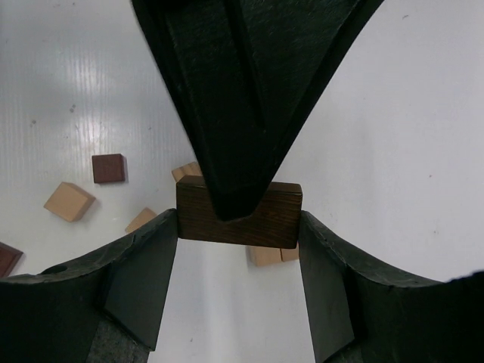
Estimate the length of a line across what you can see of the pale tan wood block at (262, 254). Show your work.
Actual span ≈ 3.5 cm
Edges: (250, 257), (280, 252)
Span in the image = √((280 − 250)² + (257 − 252)²) = 30 px
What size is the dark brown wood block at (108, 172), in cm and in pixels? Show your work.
Actual span ≈ 3.0 cm
Edges: (107, 154), (109, 182)
Span in the image = √((109 − 107)² + (182 − 154)²) = 28 px
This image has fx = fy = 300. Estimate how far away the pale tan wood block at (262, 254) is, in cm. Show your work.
Distance = focal length × actual span / span in the image = 300 × 3.5 / 30 = 35.0 cm
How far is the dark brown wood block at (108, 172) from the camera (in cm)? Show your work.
Distance = focal length × actual span / span in the image = 300 × 3.0 / 28 = 32.1 cm
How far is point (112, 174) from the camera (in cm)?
31.6
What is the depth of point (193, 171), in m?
0.337
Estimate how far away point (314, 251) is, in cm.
10.8
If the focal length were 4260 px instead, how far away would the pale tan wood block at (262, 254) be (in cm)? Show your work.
Distance = focal length × actual span / span in the image = 4260 × 3.5 / 30 = 497.0 cm
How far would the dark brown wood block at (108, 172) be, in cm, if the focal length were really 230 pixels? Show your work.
Distance = focal length × actual span / span in the image = 230 × 3.0 / 28 = 24.6 cm
